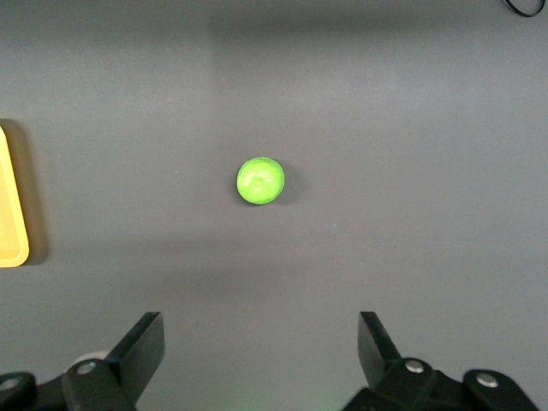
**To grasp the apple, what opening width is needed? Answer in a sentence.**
The apple measures 76 mm across.

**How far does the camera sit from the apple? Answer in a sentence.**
Seen from the camera, the apple lies at a depth of 510 mm.

